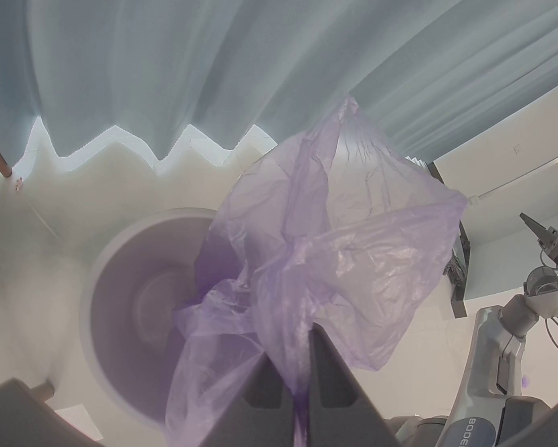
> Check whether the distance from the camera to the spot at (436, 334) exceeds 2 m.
No.
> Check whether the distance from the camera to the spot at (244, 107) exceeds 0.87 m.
No.
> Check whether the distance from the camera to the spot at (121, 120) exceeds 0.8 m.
No.
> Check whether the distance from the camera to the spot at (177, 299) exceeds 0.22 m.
Yes.
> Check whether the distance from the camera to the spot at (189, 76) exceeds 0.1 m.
Yes.
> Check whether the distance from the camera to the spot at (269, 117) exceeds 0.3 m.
Yes.
